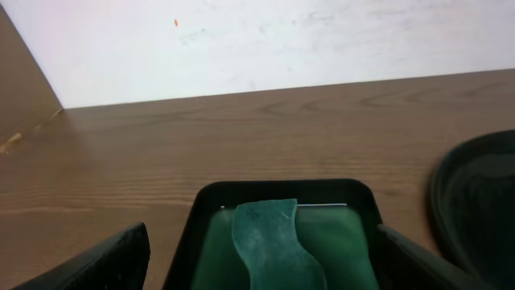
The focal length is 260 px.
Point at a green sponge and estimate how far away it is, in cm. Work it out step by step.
Location: (283, 267)
Endpoints: (243, 261), (298, 241)
Apparent size = √((298 - 243)² + (261 - 241)²) = 59 px
Real size ≈ 5.5 cm
Depth = focal length × real size / apparent size = 260 × 5.5 / 59 = 24.2 cm
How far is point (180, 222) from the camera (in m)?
0.315
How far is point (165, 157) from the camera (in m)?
0.435
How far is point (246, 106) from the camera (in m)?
0.559
